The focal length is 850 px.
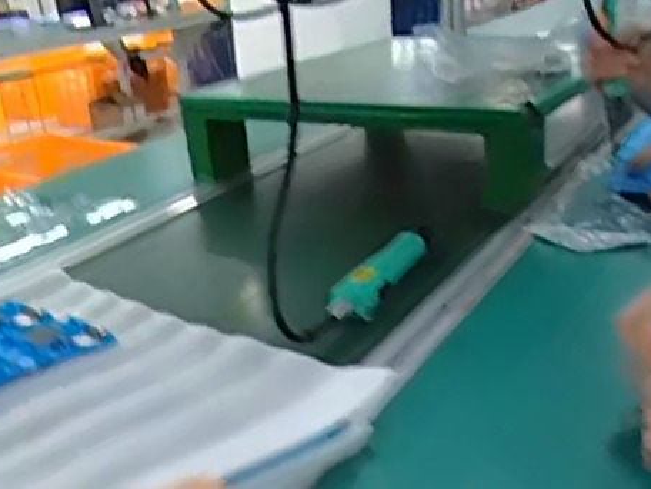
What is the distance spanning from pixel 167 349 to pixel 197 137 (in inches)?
21.48

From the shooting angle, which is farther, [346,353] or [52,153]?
[52,153]

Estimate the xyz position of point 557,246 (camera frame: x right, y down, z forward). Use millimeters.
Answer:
(234, 2, 856)

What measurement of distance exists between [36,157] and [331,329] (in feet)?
7.461

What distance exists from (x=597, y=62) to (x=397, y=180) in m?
0.712

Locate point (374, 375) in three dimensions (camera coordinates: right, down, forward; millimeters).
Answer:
(33, 88, 573)

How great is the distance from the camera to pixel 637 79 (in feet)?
3.319

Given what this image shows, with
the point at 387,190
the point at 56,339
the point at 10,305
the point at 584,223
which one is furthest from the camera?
the point at 387,190

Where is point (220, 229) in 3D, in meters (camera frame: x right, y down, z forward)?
(-0.143, -0.020, 1.160)

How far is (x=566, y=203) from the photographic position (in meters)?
0.893

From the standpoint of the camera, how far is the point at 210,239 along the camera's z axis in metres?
1.166

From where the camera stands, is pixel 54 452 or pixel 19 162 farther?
pixel 19 162

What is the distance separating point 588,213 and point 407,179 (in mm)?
758

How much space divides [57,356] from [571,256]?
50.4 centimetres

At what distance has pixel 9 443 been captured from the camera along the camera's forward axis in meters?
0.559

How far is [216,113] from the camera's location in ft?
3.711

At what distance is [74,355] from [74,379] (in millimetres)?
38

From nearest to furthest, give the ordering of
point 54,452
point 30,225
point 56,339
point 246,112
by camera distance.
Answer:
point 54,452 < point 56,339 < point 246,112 < point 30,225

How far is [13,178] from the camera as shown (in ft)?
9.043

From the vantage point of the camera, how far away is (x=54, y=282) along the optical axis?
2.615 ft

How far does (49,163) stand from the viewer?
277.6 cm

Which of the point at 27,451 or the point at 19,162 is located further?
the point at 19,162

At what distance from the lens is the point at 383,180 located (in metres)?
1.655
